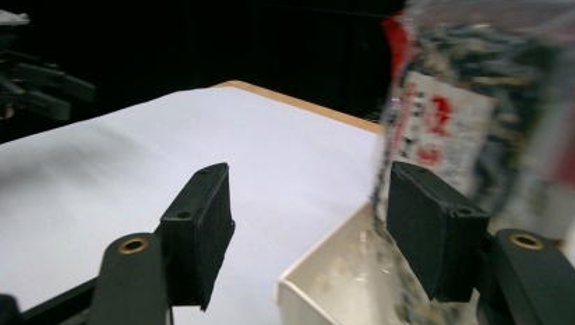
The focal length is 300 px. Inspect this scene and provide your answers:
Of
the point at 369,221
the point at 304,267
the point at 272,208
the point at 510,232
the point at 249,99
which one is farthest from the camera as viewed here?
the point at 249,99

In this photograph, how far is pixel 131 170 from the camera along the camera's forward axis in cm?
43.0

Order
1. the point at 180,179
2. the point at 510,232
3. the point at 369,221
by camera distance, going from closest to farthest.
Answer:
the point at 510,232 < the point at 369,221 < the point at 180,179

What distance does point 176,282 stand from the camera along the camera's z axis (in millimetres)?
70

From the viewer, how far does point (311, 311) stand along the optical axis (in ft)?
0.58

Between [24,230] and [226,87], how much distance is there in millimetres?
491

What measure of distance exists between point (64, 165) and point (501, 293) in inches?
21.00

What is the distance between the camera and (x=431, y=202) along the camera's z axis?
0.07 meters

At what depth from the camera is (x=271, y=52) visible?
1642mm

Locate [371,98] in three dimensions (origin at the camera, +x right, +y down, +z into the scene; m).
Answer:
(0.586, -0.446, 2.115)

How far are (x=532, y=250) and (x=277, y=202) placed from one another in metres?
0.32

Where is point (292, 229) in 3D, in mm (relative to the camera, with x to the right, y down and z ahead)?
(5, 75, 339)

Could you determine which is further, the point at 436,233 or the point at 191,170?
the point at 191,170

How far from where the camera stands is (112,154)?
468 millimetres

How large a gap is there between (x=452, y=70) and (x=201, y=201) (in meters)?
0.15

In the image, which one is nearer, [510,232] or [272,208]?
[510,232]

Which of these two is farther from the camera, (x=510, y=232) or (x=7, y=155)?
(x=7, y=155)

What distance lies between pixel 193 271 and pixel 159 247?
10 mm

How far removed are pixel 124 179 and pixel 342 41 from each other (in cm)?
141.1

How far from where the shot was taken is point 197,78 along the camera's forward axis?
1419 mm

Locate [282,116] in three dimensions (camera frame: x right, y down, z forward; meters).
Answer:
(-0.010, -0.089, 0.590)

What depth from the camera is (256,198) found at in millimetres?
383

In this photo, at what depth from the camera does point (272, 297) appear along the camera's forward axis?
27.0cm
